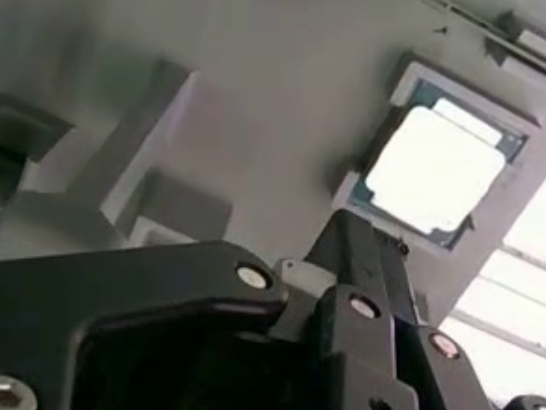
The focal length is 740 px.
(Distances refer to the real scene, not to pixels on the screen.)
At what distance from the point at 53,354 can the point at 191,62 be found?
0.221 m

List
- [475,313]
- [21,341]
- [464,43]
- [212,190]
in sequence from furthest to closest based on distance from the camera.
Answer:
[475,313]
[212,190]
[464,43]
[21,341]

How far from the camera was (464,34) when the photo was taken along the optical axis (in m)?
0.277

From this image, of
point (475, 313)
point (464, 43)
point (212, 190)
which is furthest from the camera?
point (475, 313)

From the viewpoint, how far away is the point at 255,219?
316 mm

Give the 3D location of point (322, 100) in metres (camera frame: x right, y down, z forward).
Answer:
(0.019, -0.040, 0.292)

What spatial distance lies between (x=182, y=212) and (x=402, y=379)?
0.184 metres

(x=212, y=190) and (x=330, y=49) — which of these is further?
(x=212, y=190)

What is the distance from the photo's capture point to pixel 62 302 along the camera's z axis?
9.0 centimetres

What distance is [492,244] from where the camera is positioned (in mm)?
312

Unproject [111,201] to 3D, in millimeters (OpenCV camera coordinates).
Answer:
(-42, -1, 196)

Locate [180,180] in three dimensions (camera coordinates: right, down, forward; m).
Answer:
(-0.038, -0.009, 0.311)

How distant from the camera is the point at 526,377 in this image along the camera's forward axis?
0.348 m

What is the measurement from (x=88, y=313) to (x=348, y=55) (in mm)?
212

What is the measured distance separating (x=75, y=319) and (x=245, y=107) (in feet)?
0.704

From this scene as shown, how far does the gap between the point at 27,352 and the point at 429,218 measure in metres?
0.232

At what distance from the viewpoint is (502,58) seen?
0.847ft

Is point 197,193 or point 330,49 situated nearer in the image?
point 330,49

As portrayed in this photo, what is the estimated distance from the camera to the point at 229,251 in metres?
0.119

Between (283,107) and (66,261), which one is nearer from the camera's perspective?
(66,261)

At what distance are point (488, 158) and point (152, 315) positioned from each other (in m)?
0.210

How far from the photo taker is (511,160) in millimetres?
282

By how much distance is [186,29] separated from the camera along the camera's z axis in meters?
0.286
